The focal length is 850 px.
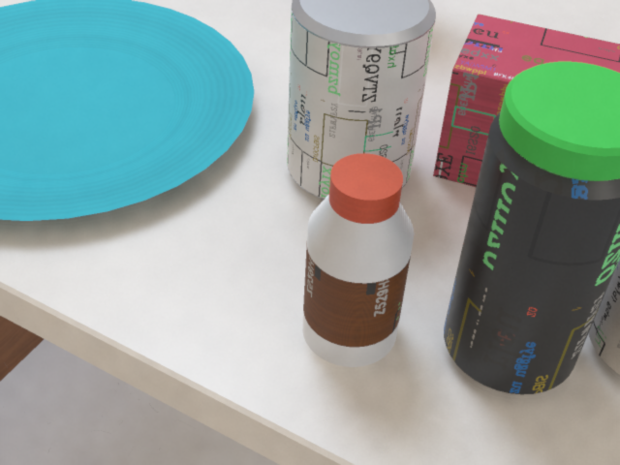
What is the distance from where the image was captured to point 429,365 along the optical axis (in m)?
0.404

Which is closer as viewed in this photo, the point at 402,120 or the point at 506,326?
the point at 506,326

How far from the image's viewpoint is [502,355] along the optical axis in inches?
14.63

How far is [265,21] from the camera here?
0.627 meters

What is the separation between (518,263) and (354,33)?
5.67 inches

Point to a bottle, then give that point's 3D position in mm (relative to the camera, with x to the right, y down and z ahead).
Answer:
(356, 263), at (20, 13, 354)

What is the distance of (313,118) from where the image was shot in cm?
44.8

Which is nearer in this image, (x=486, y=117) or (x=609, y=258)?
(x=609, y=258)

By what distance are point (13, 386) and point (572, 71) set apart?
46.54 inches

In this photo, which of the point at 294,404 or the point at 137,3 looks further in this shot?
the point at 137,3

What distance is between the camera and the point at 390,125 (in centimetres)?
44.6

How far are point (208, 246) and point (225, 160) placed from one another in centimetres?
7.4

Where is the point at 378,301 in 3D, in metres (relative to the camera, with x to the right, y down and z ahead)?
(0.030, 0.030, 0.372)

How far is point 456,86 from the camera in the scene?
0.459 m

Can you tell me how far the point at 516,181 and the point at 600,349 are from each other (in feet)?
0.430

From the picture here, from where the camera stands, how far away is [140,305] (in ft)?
1.390

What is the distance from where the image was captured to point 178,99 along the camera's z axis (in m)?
0.543

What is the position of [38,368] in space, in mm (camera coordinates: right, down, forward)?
(-431, 216, 1349)
